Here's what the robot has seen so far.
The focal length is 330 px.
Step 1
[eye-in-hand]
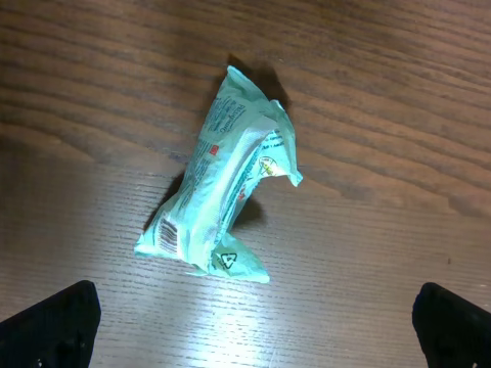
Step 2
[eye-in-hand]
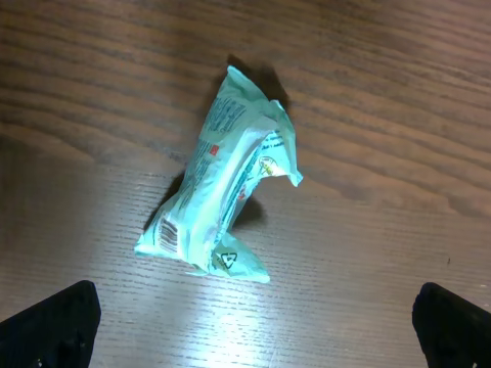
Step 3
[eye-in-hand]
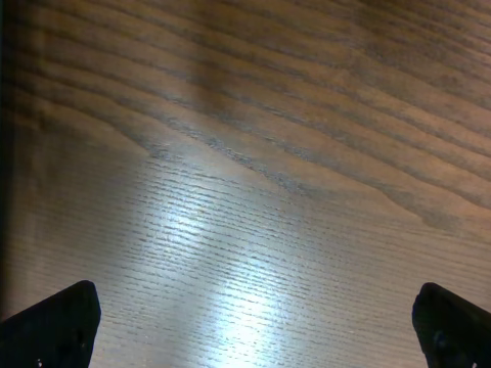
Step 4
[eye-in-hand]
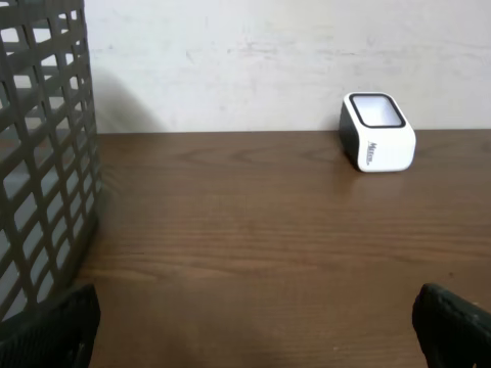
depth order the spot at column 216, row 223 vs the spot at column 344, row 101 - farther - the spot at column 344, row 101
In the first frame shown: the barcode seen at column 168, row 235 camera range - 18 cm
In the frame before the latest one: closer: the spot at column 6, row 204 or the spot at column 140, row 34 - the spot at column 140, row 34
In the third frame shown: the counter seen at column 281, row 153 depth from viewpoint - 18 cm
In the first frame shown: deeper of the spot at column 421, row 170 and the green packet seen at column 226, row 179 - the spot at column 421, row 170
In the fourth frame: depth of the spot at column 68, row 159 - 28 cm
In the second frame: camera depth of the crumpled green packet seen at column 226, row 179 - 17 cm
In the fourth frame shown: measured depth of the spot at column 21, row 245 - 20 cm
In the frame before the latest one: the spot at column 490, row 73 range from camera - 17 cm
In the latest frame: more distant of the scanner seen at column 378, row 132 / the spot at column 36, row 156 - the scanner seen at column 378, row 132
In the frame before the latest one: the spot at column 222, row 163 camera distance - 18 cm
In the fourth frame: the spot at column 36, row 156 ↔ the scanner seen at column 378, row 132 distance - 41 cm
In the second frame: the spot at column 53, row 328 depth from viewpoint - 8 cm
